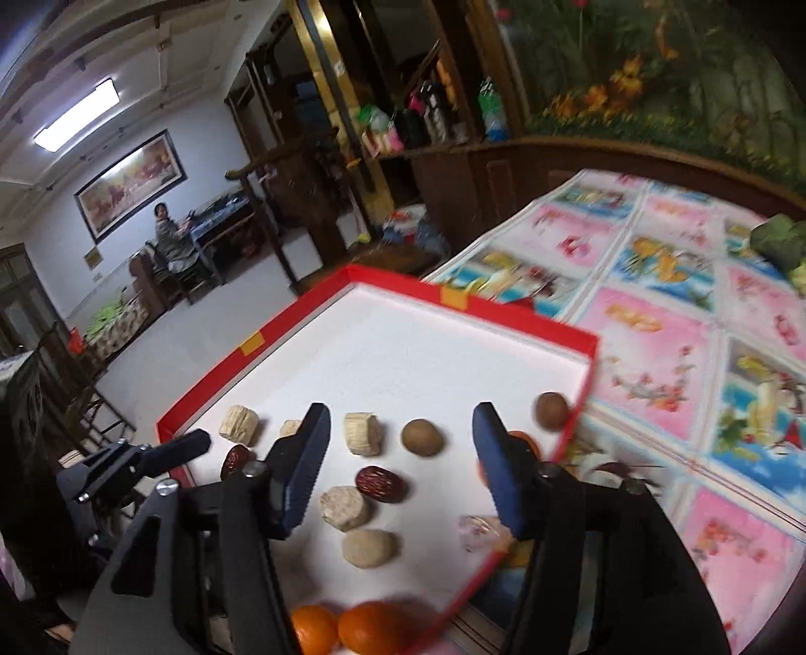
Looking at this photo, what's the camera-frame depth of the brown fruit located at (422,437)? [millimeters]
166 millimeters

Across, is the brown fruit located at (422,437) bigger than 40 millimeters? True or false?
false

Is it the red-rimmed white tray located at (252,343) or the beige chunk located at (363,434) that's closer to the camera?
the beige chunk

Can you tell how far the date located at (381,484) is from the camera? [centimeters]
15.1 centimeters

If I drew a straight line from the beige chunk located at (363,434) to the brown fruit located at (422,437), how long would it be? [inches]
1.3 inches

